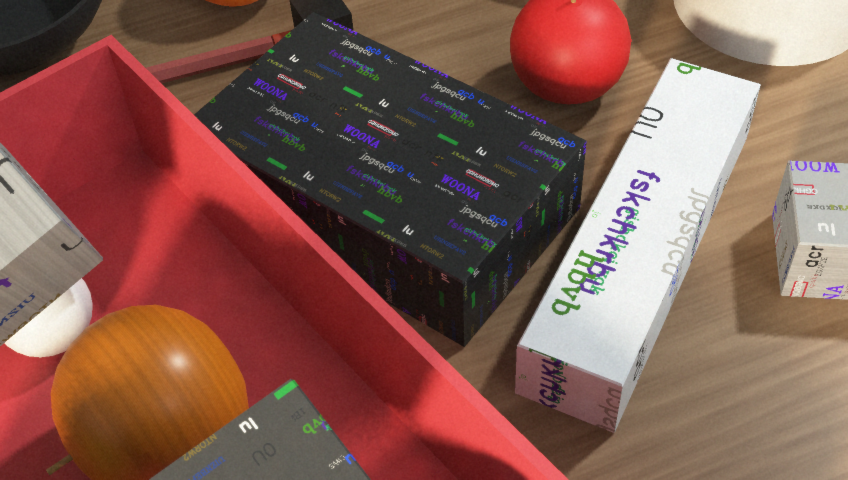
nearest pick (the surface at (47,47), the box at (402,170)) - the box at (402,170)
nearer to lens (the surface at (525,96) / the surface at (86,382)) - the surface at (86,382)
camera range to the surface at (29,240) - 41.9 cm
